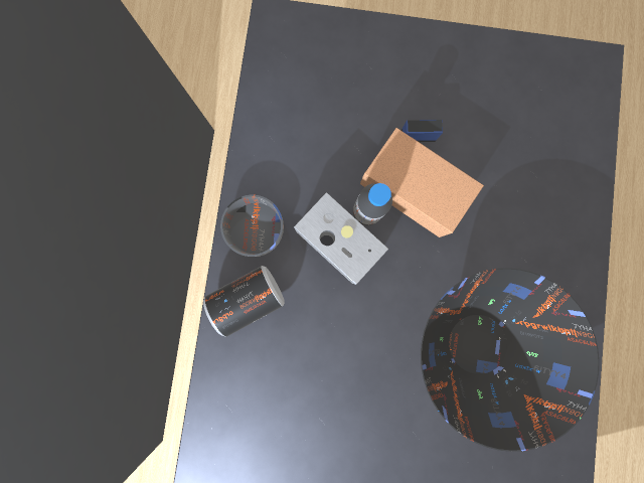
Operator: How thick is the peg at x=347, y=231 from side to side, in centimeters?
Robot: 1.9
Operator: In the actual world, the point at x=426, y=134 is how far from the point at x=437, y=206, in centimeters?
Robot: 13.3
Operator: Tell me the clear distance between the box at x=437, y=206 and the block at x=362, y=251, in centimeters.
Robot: 6.4
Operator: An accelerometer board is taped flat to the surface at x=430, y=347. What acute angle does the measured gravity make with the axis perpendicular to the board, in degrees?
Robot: 56
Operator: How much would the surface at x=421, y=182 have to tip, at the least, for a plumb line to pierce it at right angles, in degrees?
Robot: 0
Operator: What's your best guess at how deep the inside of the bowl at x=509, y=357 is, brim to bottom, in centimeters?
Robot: 10.9
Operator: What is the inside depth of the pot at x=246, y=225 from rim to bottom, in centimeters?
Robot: 3.8
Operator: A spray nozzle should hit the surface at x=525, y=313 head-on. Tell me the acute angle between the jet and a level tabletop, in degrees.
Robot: 36
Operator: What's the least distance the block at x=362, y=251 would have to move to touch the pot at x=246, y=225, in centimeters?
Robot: 2.1
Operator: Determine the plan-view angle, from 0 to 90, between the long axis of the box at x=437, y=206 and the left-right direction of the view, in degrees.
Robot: 35
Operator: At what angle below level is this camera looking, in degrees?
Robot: 85
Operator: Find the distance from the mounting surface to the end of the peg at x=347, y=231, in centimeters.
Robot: 0.7
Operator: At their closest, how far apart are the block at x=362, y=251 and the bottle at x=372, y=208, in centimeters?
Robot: 1.1
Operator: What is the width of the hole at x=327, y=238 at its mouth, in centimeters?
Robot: 2.4
